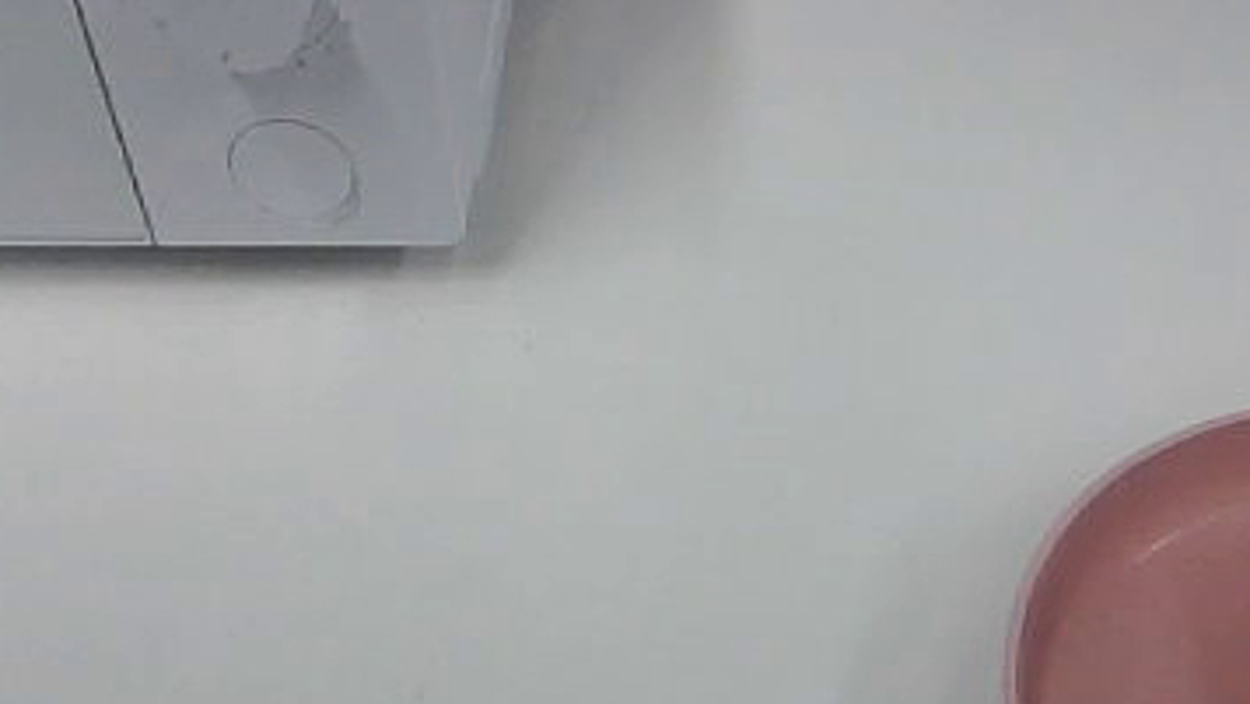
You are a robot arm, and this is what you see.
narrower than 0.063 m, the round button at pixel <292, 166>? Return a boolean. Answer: true
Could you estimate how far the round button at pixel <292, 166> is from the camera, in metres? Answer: 0.503 m, roughly.
